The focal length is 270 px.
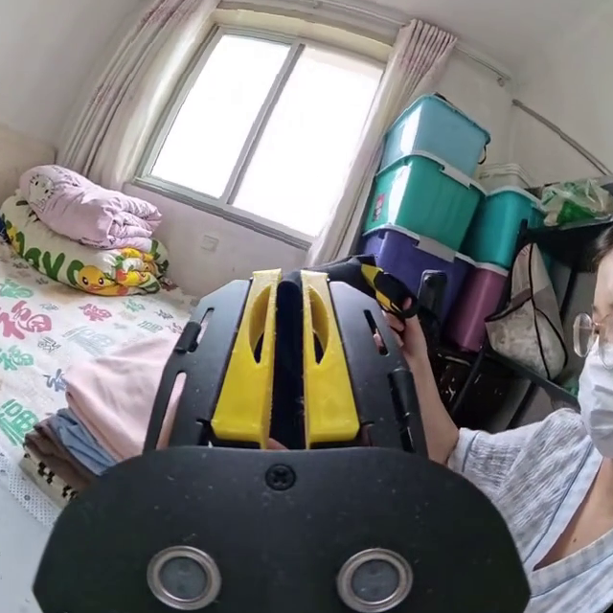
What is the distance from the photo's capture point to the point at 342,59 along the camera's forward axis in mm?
1490

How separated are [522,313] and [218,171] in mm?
1954

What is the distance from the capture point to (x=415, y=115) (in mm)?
967

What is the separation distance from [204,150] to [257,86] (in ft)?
2.151

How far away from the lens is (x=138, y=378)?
1.516 feet

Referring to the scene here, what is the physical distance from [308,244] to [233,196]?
0.653m

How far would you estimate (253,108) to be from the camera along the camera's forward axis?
160.5 cm

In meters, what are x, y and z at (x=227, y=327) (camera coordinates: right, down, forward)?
(-0.027, 0.008, 0.091)

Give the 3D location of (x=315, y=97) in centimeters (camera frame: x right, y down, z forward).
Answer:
(8.9, -149.8, 156.3)

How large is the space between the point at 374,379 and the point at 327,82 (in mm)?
2209

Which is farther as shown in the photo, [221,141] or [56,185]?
[221,141]

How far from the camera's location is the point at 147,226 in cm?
127.7

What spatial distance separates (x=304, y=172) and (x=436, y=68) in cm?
120.8

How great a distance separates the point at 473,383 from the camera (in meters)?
0.957

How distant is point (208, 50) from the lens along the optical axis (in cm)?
146.7

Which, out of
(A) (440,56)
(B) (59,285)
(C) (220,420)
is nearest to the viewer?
(C) (220,420)

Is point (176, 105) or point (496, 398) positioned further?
point (176, 105)

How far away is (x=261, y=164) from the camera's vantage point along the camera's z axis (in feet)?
5.505

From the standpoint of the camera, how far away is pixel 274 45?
1.480m

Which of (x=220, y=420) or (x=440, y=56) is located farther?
(x=440, y=56)

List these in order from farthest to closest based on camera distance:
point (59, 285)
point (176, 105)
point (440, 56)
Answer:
point (176, 105) → point (440, 56) → point (59, 285)

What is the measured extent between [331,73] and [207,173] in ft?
4.057

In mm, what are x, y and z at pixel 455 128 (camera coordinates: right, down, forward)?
(666, -735, 895)
